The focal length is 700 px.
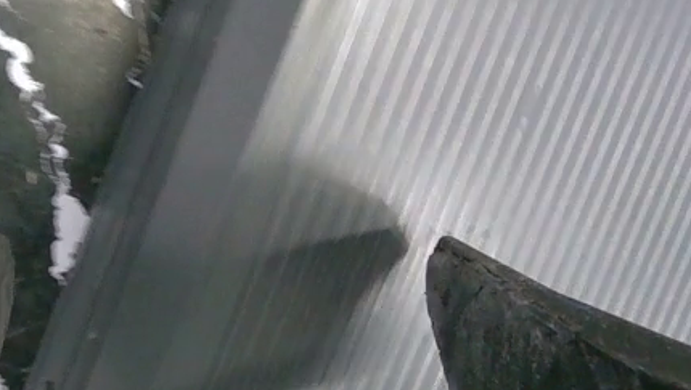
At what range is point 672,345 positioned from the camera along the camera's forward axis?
3.70 inches

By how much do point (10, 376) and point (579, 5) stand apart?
0.20 meters

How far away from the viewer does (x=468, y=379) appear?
0.424 ft

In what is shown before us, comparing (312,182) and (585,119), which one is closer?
(312,182)

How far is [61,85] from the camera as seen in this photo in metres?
0.21

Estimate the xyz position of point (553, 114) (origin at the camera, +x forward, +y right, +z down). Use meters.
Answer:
(0.174, 0.048, -0.019)

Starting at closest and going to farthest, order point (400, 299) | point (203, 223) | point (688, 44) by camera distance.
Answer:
1. point (203, 223)
2. point (400, 299)
3. point (688, 44)

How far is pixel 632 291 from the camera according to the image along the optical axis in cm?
19.8

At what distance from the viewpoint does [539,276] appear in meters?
0.18

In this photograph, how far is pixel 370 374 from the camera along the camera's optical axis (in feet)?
0.55

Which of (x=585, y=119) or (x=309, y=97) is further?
(x=585, y=119)

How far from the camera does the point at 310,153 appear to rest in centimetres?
14.8

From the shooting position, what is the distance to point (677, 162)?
0.19 metres

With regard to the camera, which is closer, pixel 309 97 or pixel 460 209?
pixel 309 97

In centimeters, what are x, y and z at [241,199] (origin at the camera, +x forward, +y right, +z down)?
(14.4, -2.2, 0.1)

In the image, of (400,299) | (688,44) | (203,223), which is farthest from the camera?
(688,44)

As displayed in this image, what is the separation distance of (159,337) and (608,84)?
122mm

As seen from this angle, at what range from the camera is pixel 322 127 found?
14.8 cm

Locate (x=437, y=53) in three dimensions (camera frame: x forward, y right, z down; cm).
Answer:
(15.7, 2.0, -3.1)

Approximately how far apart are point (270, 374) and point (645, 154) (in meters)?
0.11

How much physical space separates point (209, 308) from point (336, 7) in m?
0.07

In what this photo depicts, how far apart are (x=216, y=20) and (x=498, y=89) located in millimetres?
66

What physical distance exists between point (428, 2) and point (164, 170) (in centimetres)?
6.8
